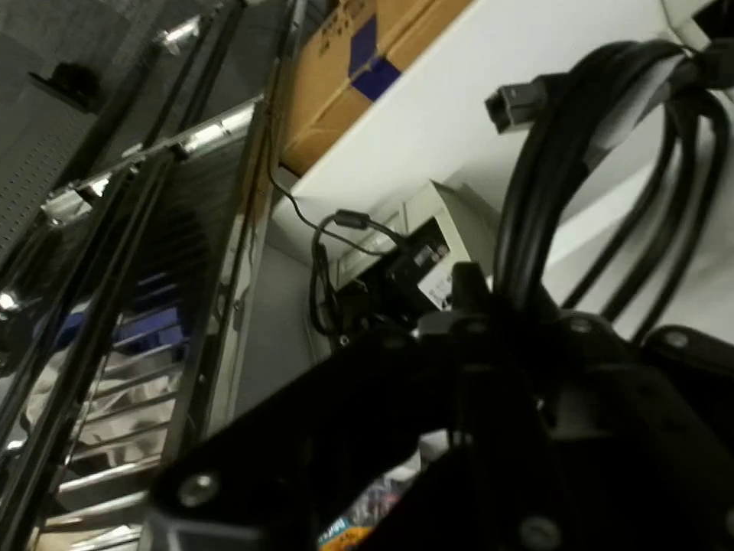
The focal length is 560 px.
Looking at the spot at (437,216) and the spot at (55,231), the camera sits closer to the spot at (437,216).
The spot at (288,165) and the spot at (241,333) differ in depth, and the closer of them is the spot at (241,333).
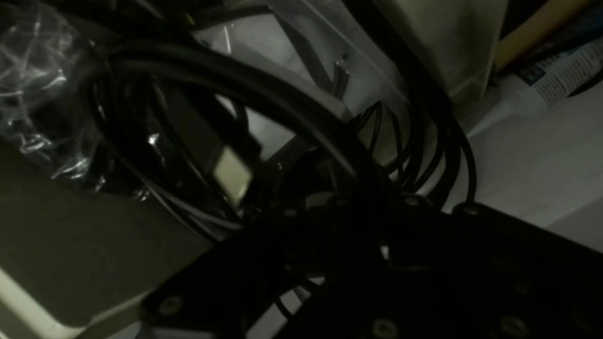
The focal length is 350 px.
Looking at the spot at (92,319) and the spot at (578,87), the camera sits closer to the spot at (92,319).
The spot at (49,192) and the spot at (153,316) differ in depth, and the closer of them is the spot at (153,316).
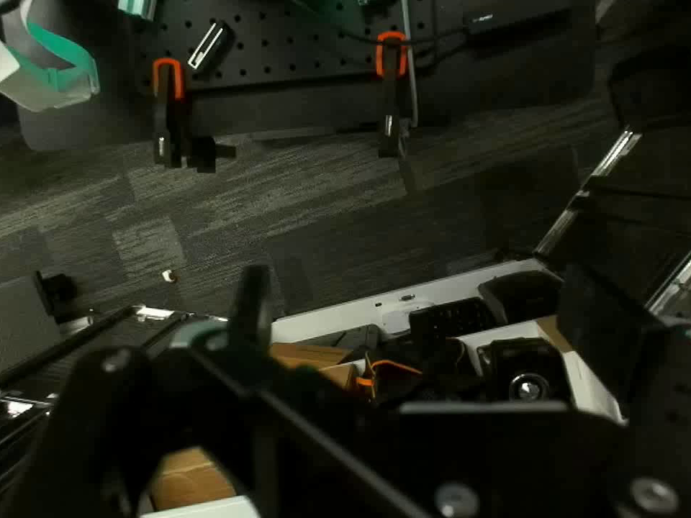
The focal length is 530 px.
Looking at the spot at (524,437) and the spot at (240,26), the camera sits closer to the spot at (524,437).
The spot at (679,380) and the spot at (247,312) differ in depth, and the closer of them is the spot at (679,380).
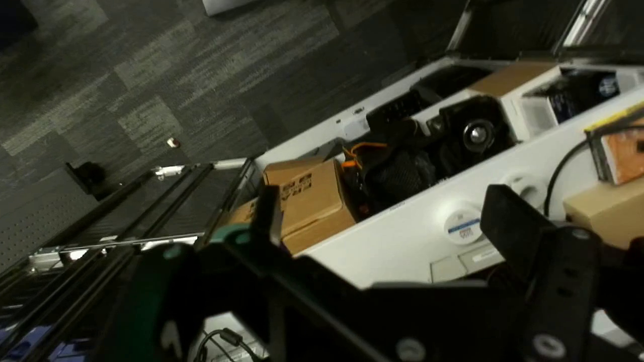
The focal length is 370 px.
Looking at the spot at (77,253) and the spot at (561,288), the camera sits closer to the spot at (561,288).
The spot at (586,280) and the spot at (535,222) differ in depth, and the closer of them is the spot at (586,280).
